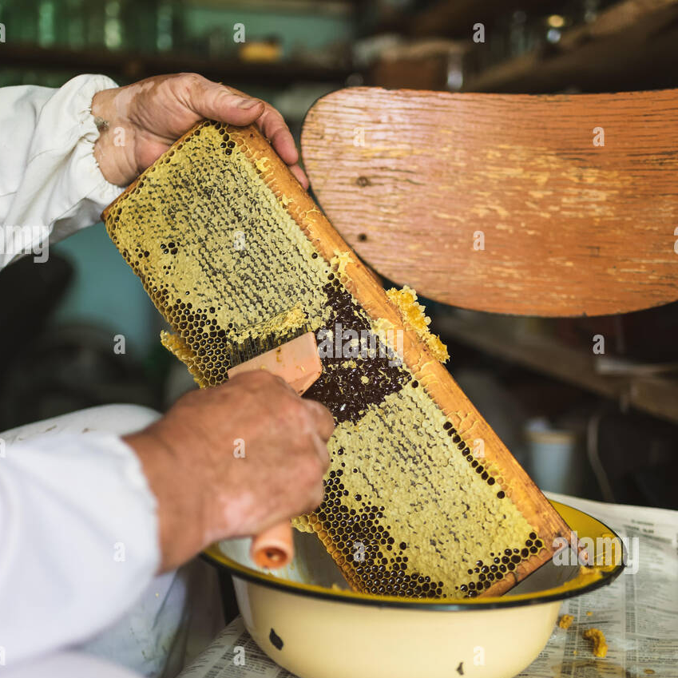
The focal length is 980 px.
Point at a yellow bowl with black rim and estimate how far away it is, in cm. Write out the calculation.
Location: (407, 626)
Edge pixels: (245, 623), (619, 573)
Size in pixels = √((619 - 245)² + (623 - 573)²) = 377 px
Real size ≈ 24.8 cm
Distance from the camera = focal length · real size / size in pixels = 980 · 24.8 / 377 = 64.5 cm
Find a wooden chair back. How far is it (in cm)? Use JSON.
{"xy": [572, 204], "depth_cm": 88.1}
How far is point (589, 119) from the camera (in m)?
0.869
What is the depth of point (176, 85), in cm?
82.1
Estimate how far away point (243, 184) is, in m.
0.774
